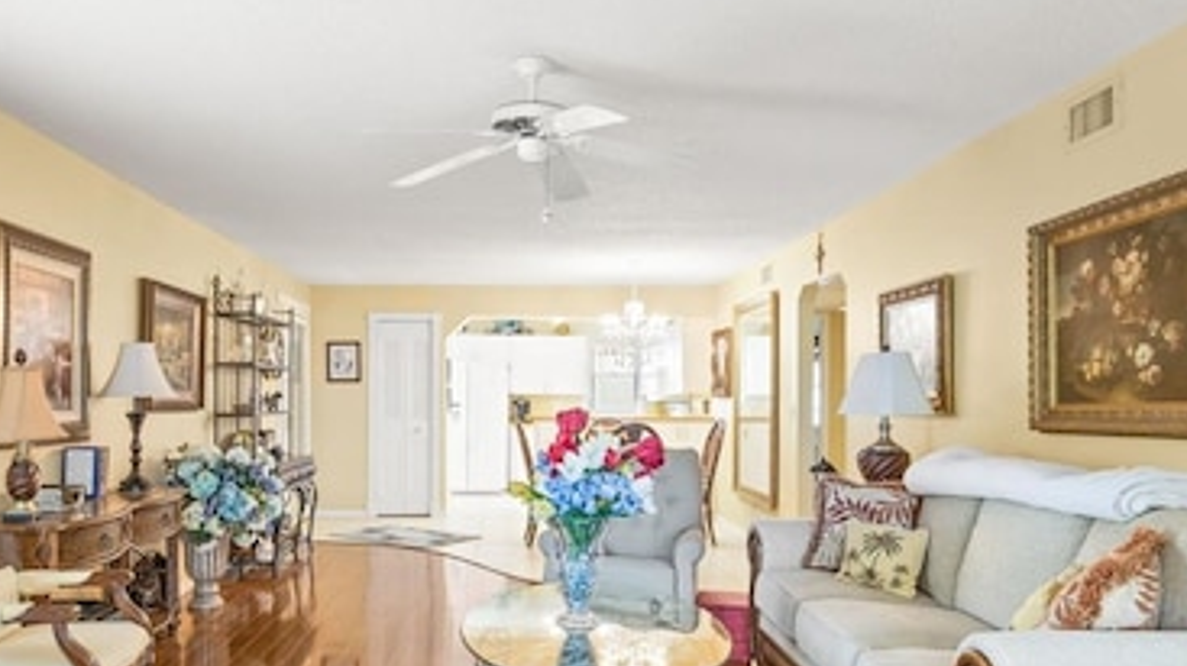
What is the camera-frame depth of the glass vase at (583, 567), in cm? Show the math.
Edges: (579, 516), (579, 633)
Real size across the view: about 39.4 cm
Apparent size = 633 - 516 = 117 px
Focal length: about 910 px
Depth = focal length * real size / apparent size = 910 * 39.4 / 117 = 306.4 cm
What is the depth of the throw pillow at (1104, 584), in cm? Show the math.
Edges: (1045, 590), (1161, 590)
Real size across the view: about 30.0 cm
Apparent size = 1161 - 1045 = 116 px
Depth = focal length * real size / apparent size = 910 * 30.0 / 116 = 235.3 cm
